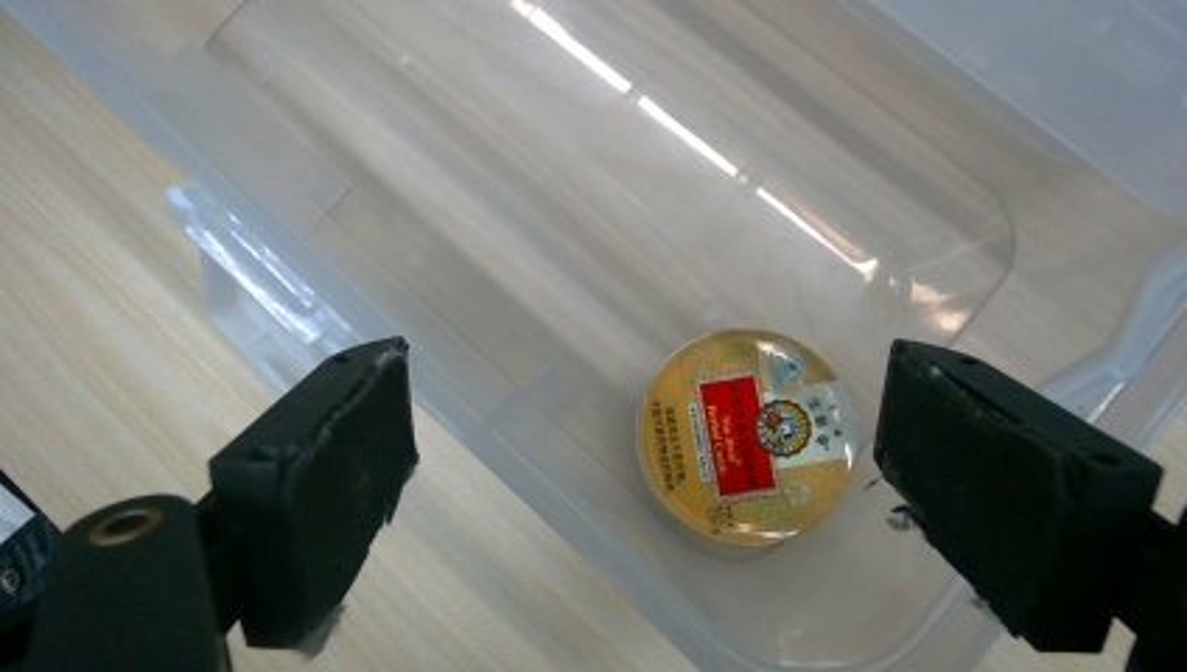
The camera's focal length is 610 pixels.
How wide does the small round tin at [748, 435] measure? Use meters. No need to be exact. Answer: 0.07
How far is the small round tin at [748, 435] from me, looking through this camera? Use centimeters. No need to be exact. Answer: 19
